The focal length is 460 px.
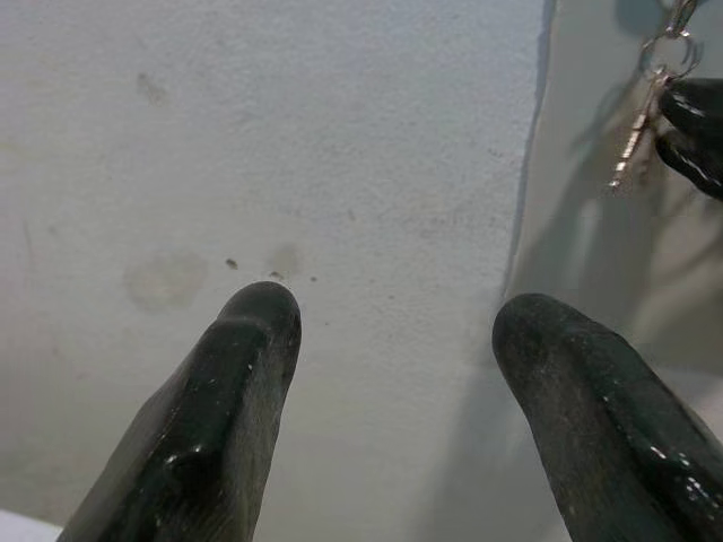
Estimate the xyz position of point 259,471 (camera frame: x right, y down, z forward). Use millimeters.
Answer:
(-18, 33, 76)

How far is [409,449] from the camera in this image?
346 millimetres

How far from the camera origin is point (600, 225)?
0.826 ft

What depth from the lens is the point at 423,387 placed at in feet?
1.057

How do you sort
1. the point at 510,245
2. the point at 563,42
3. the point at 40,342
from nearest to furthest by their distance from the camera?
the point at 563,42 < the point at 510,245 < the point at 40,342

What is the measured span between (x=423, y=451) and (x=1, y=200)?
37.6 cm

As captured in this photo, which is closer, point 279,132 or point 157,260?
point 279,132

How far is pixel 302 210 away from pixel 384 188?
0.056 m

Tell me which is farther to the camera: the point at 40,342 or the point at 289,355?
the point at 40,342

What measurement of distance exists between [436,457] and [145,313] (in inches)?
9.83

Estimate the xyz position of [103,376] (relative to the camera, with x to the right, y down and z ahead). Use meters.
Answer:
(-0.228, 0.092, 0.399)

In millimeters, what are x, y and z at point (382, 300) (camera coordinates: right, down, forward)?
(11, 20, 304)

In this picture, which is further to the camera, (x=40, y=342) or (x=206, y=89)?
(x=40, y=342)

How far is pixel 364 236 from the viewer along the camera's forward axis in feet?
0.954

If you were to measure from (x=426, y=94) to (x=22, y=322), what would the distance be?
1.283 feet

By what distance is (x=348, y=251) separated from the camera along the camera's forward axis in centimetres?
29.7

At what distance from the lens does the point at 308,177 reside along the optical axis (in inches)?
11.25

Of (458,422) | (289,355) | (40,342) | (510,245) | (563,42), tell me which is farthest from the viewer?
(40,342)

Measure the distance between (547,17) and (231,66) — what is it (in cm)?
17.5

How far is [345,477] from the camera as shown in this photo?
1.219 feet

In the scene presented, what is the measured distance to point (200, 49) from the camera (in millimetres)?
273

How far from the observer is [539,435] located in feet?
0.294

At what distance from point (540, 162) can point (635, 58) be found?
0.062 meters
